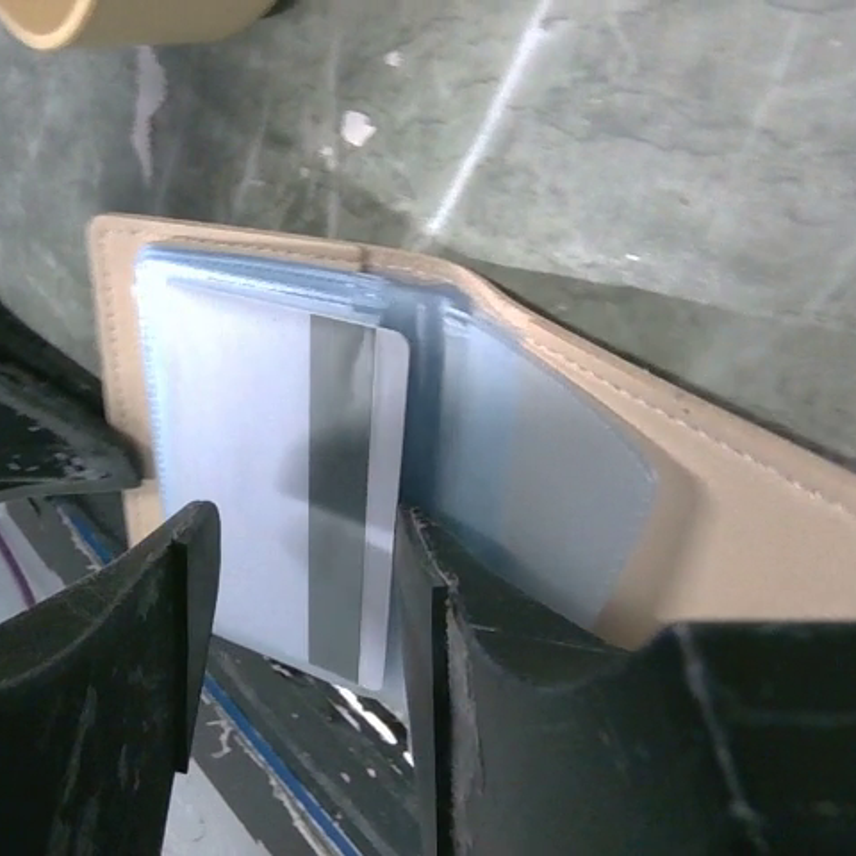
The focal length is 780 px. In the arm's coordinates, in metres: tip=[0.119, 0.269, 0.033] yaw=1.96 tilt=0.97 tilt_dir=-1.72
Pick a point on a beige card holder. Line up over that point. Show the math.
Beige card holder: at (781, 543)
Going straight down, the gripper lands at: (333, 510)
Error right in the image ≈ 0.073 m
Error up in the image ≈ 0.022 m, ignoring height (the point only appears below the landing spot because of the viewpoint)
Image right, in the arm's axes = (cos(yaw), sin(yaw)) = (cos(1.96), sin(1.96)) = (-0.379, 0.925)
Image up, in the arm's axes = (-sin(yaw), cos(yaw)) = (-0.925, -0.379)
Move = error right × image right + error up × image up = 0.073 × (-0.379, 0.925) + 0.022 × (-0.925, -0.379) = (-0.048, 0.059) m
Target = tip + move = (0.119, 0.269) + (-0.048, 0.059) = (0.071, 0.328) m
Length of the move = √((-0.048)² + 0.059²) = 0.076 m
Lined up already (within 0.02 m)? 0.076 ≥ 0.02, so no
